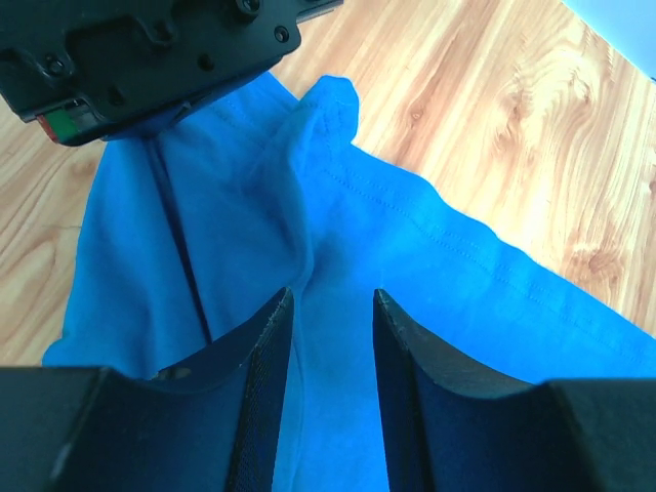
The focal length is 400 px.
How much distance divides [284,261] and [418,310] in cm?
7.0

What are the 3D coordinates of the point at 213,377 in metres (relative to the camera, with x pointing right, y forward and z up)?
(-0.022, 0.073, -0.024)

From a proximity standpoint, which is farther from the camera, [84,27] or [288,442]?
[288,442]

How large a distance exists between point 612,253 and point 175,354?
256mm

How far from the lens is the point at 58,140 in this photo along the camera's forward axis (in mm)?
80

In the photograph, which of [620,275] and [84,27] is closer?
[84,27]

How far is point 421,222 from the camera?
20.2cm

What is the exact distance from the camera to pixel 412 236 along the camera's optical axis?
0.654 feet

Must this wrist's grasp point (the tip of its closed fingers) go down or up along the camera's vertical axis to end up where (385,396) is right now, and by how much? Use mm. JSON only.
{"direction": "down", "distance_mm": 21}

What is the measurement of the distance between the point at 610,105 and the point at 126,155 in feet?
0.98

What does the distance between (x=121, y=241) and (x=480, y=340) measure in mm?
171

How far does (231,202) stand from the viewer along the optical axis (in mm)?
171

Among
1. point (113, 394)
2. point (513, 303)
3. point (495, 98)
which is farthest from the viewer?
point (495, 98)

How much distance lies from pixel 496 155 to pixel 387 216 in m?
0.08

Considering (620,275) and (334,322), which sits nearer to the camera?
(334,322)

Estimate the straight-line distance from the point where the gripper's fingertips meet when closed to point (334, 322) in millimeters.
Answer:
33

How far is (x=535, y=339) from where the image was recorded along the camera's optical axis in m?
0.21

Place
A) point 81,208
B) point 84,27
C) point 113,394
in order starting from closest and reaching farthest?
point 113,394 → point 84,27 → point 81,208

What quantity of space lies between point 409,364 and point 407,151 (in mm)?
148

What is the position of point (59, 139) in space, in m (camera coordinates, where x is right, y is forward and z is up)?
(-0.056, 0.080, 0.022)

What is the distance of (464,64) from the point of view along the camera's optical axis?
0.23m

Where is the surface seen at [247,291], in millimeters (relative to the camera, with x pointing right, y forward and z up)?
(-37, 168, -18)

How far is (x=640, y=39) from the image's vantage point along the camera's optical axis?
0.29 meters

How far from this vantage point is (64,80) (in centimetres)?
7.2

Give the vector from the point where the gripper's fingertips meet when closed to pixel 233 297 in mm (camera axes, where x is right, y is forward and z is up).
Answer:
(-41, 17, 0)

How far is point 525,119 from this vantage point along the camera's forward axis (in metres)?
0.24

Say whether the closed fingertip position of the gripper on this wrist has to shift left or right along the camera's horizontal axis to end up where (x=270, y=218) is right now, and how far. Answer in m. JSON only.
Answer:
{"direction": "left", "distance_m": 0.027}
